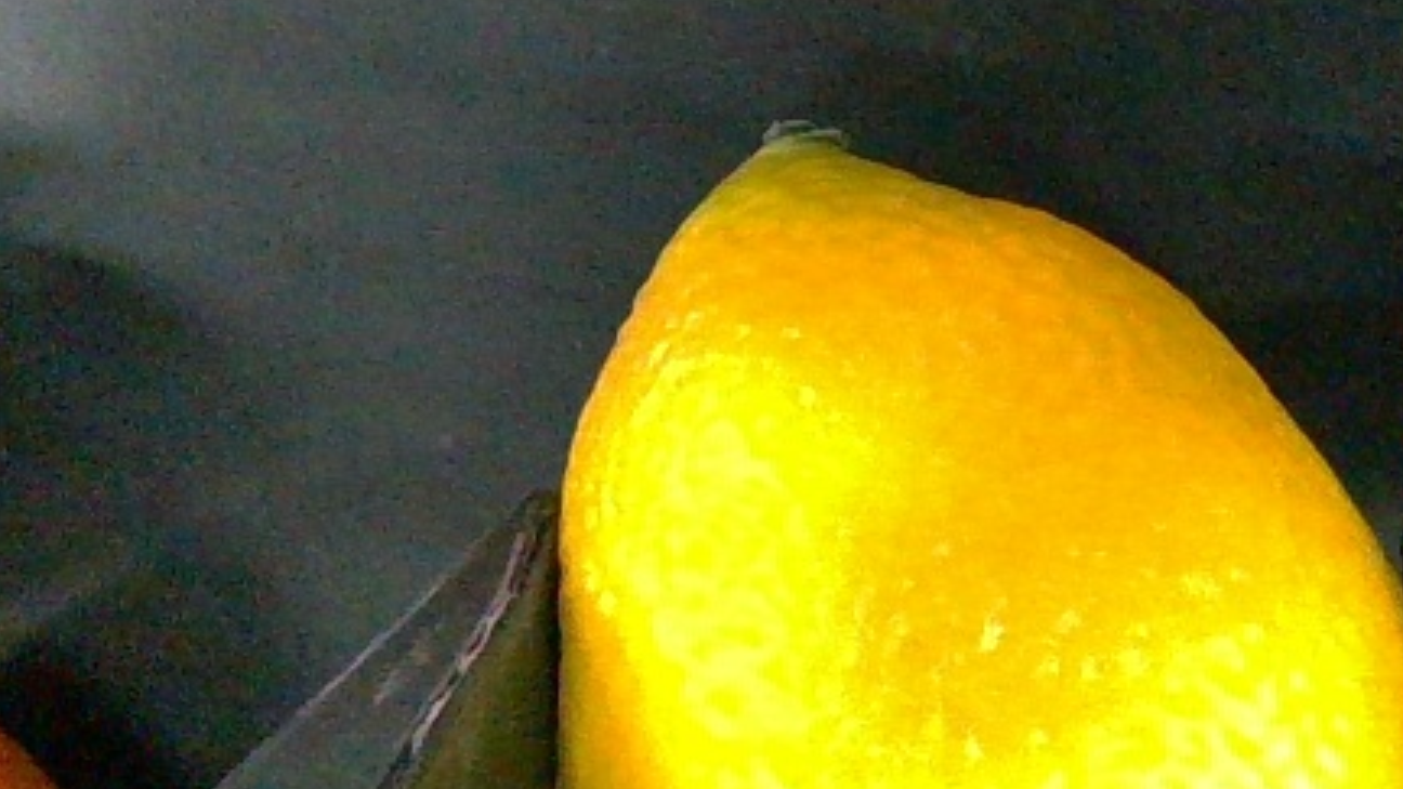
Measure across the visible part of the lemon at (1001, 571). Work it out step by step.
True size: about 5.4 cm
Opposite edges: (563, 571), (1388, 571)
Apparent size = 1388 - 563 = 825 px
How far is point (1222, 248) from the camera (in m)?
0.126
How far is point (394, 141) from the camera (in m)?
0.146
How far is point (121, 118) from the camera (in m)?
0.153
